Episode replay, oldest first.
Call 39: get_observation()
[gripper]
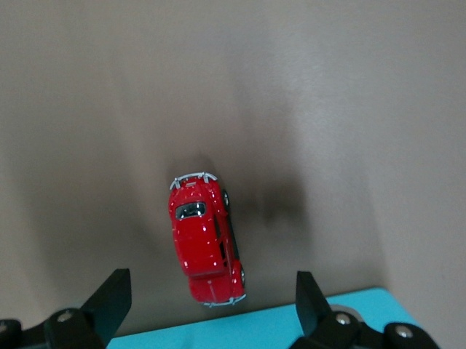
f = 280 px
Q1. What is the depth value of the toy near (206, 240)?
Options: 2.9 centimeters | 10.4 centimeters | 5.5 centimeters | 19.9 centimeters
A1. 19.9 centimeters

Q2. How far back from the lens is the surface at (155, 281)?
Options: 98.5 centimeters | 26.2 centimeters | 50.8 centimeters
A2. 26.2 centimeters

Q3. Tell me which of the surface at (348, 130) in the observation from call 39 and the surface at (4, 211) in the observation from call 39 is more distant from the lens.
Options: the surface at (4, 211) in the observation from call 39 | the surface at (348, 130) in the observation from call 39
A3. the surface at (4, 211) in the observation from call 39

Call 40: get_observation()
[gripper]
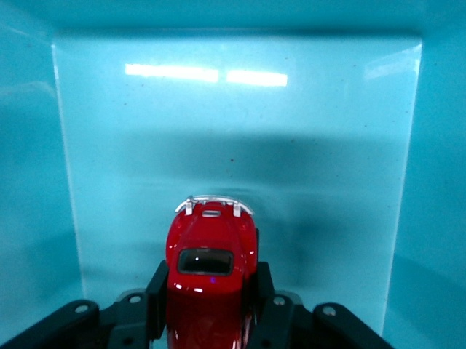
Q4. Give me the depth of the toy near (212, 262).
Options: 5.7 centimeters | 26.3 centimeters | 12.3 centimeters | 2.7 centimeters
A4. 12.3 centimeters

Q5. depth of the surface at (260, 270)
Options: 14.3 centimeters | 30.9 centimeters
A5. 14.3 centimeters

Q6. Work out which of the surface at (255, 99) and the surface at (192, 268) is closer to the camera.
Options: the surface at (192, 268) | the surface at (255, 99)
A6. the surface at (192, 268)

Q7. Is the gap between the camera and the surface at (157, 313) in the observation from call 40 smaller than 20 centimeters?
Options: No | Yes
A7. Yes

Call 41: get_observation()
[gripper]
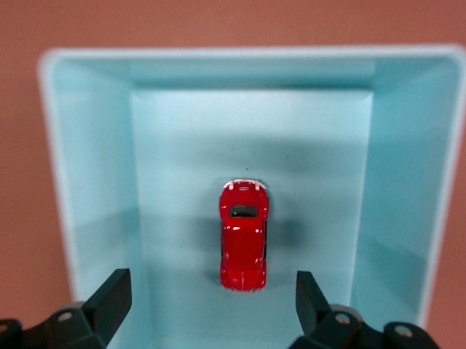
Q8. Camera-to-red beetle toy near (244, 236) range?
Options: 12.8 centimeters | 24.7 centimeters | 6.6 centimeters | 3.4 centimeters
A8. 24.7 centimeters

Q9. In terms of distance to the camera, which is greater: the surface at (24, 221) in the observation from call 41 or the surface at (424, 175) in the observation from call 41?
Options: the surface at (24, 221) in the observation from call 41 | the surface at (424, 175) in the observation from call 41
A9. the surface at (24, 221) in the observation from call 41

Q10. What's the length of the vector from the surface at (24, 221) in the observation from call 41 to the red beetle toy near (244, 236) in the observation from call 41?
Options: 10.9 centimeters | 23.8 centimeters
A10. 23.8 centimeters

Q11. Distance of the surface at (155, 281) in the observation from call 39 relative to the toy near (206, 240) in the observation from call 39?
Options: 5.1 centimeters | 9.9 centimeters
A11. 9.9 centimeters

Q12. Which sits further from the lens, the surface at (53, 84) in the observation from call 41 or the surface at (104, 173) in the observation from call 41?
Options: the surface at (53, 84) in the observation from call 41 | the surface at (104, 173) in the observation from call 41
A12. the surface at (104, 173) in the observation from call 41

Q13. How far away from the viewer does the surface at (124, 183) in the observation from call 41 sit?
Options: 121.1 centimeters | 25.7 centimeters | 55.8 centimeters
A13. 25.7 centimeters

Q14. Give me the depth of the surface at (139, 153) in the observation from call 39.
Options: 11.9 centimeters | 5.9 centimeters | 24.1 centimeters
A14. 24.1 centimeters

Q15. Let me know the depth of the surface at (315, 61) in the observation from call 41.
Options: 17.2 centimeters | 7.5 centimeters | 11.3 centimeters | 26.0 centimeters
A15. 17.2 centimeters

